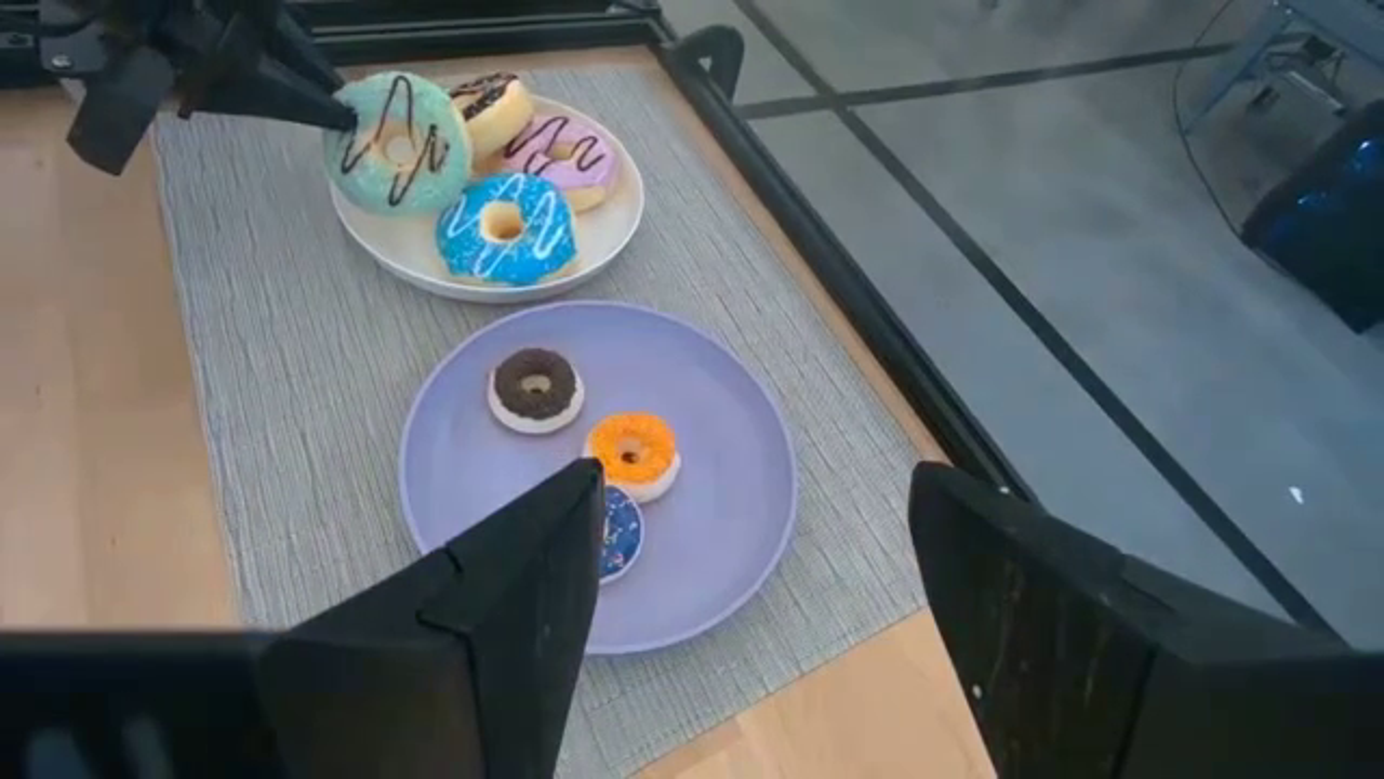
To grasp the blue donut near (507,241), the gripper must open about 8cm.
The range from the camera to the blue donut near (507,241) is 41cm.
